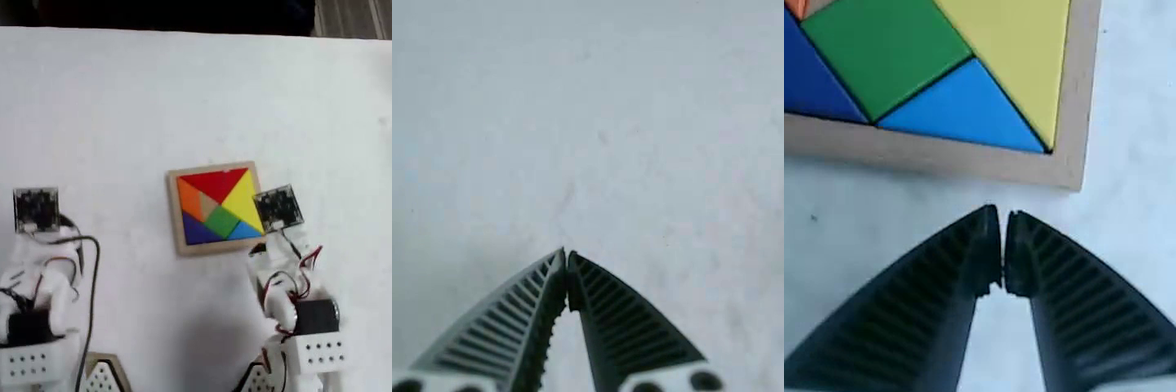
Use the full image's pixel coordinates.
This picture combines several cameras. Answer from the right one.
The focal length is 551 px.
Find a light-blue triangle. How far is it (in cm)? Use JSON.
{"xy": [962, 107], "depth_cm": 16.1}
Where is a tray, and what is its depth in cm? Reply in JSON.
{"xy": [902, 153], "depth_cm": 16.0}
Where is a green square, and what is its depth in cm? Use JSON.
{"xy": [883, 35], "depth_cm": 16.2}
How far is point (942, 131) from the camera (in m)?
0.159
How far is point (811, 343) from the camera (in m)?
0.089
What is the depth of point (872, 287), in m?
0.103
